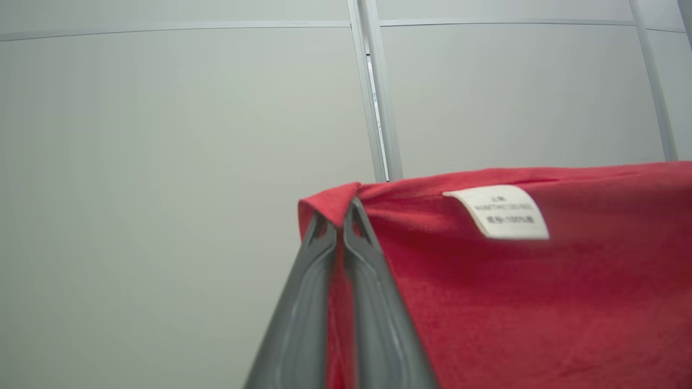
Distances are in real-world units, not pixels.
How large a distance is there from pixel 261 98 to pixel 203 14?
251 millimetres

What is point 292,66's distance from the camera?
0.673m

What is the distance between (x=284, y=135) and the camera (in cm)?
65.6

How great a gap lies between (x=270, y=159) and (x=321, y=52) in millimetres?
312

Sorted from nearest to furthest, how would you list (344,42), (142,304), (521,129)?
(142,304) < (344,42) < (521,129)

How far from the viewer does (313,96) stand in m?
0.678

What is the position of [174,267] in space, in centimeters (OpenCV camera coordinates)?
(-38.1, 18.1, 58.2)

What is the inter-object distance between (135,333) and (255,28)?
0.761 metres

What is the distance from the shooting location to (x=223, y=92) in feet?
2.080

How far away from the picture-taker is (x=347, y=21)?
2.331ft

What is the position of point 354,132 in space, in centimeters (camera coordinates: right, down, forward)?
(2.1, -13.9, 69.3)

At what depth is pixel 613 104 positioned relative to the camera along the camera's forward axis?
0.854m

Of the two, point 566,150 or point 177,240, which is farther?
point 566,150

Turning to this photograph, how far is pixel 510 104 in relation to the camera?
78.1 centimetres

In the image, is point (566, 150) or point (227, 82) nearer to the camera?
point (227, 82)

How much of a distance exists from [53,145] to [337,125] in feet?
2.094

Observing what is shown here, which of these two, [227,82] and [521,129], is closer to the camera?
[227,82]

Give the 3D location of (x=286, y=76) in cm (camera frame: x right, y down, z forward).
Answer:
(-15.1, -27.4, 66.7)

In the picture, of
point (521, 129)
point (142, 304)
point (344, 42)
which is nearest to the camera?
point (142, 304)

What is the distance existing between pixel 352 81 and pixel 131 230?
62.9 centimetres

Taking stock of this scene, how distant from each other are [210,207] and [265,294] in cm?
23.9

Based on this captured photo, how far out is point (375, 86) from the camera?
28.24 inches

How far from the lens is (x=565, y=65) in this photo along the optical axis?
82.5 centimetres
